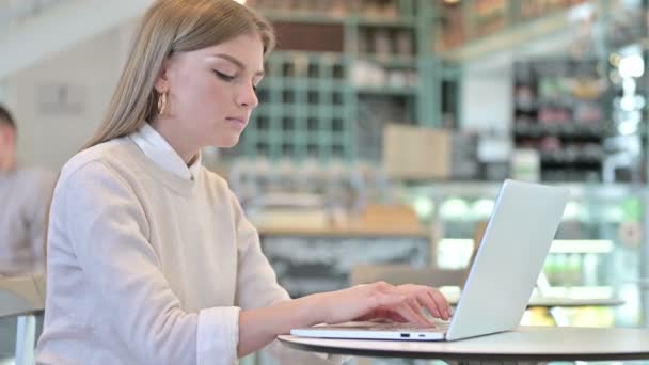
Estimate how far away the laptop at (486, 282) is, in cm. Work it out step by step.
Endpoints: (292, 334), (566, 188)
Real span ≈ 41.6 cm
Span in the image = sqrt((566 - 292)^2 + (334 - 188)^2) = 310 px
Focal length ≈ 1110 px
Distance from the camera = focal length * real span / span in the image = 1110 * 41.6 / 310 = 149.0 cm
